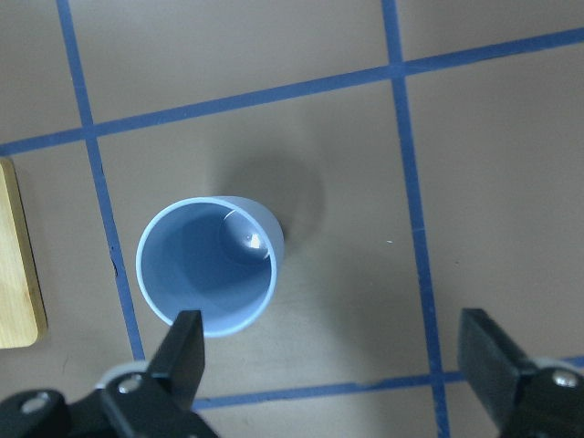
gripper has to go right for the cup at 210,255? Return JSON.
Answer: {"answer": false}
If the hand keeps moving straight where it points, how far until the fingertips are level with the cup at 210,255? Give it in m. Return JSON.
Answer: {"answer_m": 0.156}
